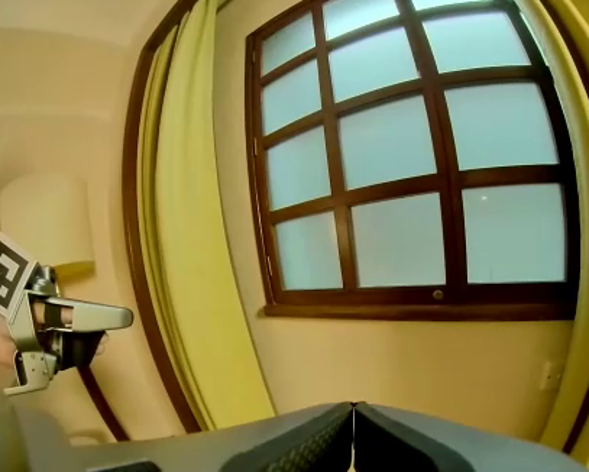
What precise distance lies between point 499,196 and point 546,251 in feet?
0.527

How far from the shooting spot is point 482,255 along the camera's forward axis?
0.364m

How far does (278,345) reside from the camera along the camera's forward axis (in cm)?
72.7

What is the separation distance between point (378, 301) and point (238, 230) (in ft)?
1.815

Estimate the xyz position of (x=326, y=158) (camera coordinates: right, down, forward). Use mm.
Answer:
(82, -218, 614)

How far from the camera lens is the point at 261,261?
2.498 ft

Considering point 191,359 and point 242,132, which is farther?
point 242,132

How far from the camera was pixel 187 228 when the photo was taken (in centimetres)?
64.2

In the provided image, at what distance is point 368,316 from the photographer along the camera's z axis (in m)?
0.509

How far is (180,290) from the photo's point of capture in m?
0.581

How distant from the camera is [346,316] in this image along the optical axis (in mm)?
549

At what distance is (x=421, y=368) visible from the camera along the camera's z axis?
0.416m

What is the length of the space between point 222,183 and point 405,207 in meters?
0.681

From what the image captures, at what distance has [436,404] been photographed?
381 millimetres

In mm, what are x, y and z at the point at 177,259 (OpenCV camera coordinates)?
(-323, 54, 596)

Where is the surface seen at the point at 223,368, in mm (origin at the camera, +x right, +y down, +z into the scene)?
(-246, 402, 619)

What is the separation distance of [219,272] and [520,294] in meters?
0.823

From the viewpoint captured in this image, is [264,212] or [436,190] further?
[264,212]

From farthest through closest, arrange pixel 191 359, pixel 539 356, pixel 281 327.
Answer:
pixel 281 327
pixel 191 359
pixel 539 356

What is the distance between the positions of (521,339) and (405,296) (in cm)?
30.0

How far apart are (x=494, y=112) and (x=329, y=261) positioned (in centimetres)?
56.1

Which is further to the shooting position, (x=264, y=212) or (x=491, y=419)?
(x=264, y=212)

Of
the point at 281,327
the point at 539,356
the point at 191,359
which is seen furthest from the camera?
the point at 281,327
